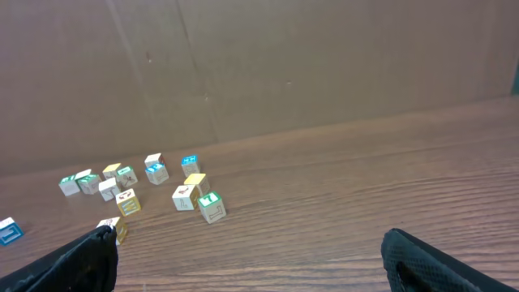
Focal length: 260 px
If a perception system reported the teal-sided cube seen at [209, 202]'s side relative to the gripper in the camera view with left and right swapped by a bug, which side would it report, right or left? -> right
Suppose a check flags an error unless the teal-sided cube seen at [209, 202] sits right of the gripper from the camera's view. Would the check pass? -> no
